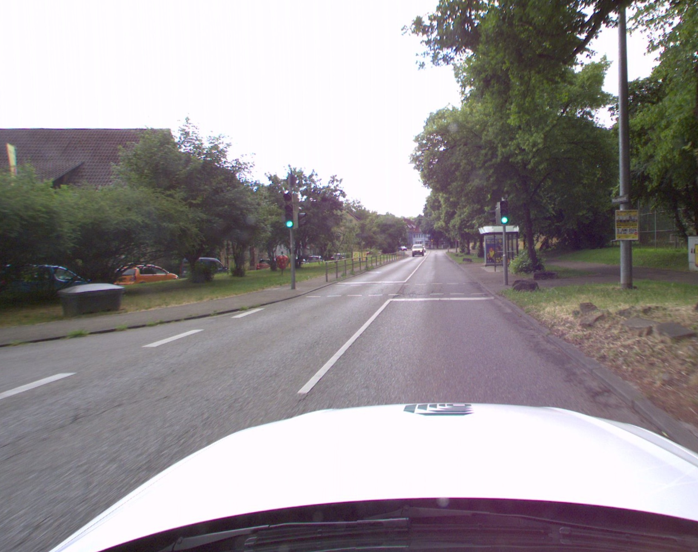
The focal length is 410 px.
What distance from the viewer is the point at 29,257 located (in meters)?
13.3

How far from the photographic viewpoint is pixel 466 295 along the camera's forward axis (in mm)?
13181

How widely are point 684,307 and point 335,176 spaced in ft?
91.7

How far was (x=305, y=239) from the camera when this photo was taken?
32.3m

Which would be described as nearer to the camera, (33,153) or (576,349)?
(576,349)

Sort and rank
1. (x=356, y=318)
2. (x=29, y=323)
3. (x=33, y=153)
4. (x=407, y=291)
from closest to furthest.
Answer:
1. (x=356, y=318)
2. (x=29, y=323)
3. (x=407, y=291)
4. (x=33, y=153)

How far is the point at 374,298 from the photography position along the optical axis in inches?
537

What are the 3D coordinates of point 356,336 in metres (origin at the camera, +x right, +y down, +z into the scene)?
(0.21, 1.06, 7.64)

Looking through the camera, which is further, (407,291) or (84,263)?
(84,263)

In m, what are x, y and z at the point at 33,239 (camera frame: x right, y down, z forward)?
(-7.53, -0.94, 11.97)

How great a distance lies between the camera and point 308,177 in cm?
3105

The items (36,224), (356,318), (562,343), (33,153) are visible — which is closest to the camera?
(562,343)

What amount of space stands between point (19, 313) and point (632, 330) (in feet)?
46.2

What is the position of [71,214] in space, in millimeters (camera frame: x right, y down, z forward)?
(-7815, -1841, 13831)

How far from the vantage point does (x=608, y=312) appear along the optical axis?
5880mm

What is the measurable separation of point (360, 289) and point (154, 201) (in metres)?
7.92

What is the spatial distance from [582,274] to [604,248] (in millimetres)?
20143

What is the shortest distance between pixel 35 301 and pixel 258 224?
8.43m

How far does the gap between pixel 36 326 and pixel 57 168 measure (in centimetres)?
2764

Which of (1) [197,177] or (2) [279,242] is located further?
(2) [279,242]

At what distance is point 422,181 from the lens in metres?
19.6

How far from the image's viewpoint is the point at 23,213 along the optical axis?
11149 millimetres

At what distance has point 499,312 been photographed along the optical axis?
30.6ft
